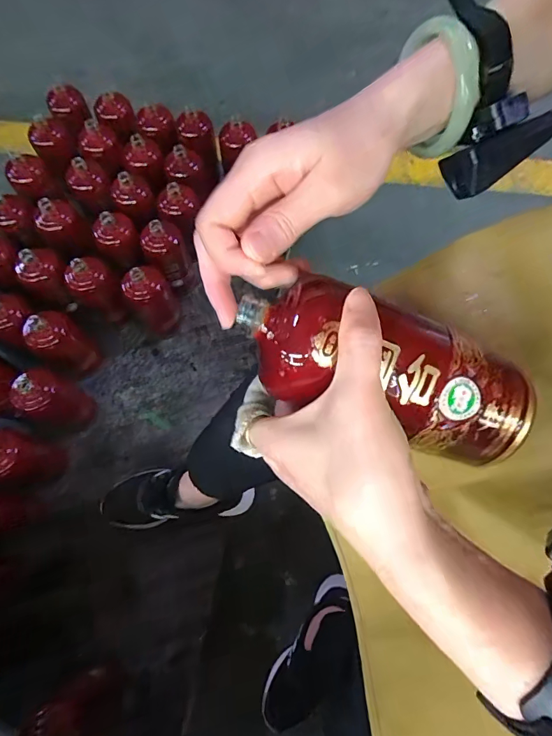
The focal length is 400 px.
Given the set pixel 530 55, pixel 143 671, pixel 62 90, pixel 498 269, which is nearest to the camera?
pixel 530 55

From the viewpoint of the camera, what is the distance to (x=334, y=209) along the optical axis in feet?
0.696

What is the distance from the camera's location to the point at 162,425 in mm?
795

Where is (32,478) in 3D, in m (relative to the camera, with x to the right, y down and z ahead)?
(-0.438, 0.199, 0.713)

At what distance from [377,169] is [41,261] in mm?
721

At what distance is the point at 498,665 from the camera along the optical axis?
154mm

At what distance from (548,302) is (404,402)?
190 millimetres

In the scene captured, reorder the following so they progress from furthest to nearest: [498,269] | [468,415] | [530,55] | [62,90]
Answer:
[62,90] → [498,269] → [530,55] → [468,415]

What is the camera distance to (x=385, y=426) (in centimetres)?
18.4

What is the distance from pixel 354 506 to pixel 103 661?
67.4 cm

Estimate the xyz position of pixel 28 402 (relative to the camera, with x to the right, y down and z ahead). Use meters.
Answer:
(-0.402, 0.055, 0.644)

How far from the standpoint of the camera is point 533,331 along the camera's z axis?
314mm

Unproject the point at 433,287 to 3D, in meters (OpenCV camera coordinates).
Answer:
(0.130, -0.066, 0.325)

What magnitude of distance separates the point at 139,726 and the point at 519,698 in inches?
29.45

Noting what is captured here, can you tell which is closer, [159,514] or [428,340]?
[428,340]

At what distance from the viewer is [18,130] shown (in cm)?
123.6

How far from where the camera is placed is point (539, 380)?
0.307 m

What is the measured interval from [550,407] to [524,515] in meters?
0.090

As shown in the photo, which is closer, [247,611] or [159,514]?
[159,514]

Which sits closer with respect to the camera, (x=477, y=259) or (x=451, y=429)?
(x=451, y=429)

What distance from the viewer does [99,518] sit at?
708mm

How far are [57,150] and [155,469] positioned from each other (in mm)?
721

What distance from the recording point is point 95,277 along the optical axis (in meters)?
0.732
